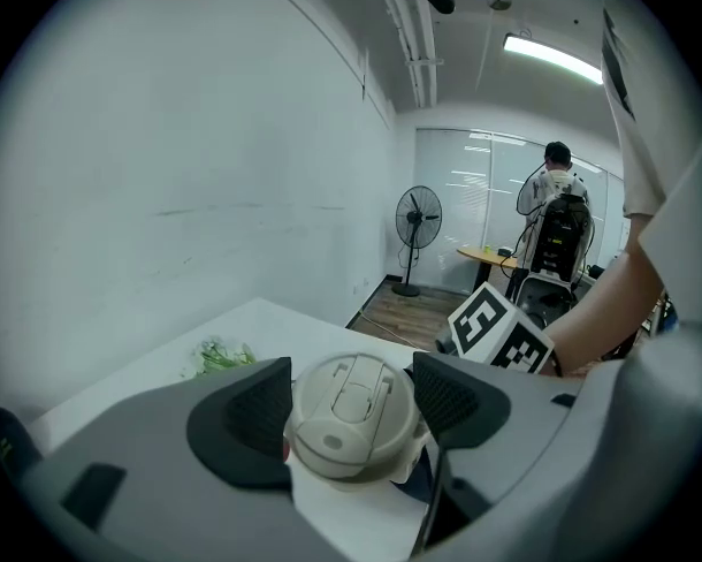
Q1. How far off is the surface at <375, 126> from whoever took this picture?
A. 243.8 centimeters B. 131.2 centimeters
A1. B

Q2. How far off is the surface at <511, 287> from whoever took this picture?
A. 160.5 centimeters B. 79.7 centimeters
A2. A

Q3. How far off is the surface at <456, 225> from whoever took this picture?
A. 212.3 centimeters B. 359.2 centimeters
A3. A

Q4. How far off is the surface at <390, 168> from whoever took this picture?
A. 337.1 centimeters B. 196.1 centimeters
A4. B

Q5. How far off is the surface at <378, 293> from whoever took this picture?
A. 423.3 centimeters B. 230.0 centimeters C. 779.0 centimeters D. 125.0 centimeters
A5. B

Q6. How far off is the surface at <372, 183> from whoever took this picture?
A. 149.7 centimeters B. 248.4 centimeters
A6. A

